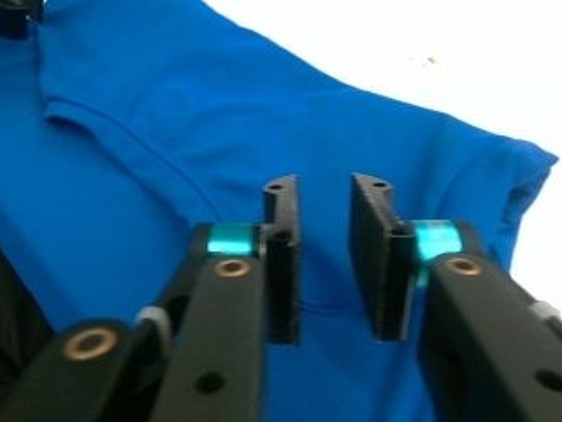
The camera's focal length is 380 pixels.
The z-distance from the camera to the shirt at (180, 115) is 20cm.
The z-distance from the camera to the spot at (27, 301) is 29cm.
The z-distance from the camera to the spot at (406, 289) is 8cm.
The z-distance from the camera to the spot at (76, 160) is 19cm.
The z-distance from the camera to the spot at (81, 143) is 19cm.
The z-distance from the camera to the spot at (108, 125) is 19cm.
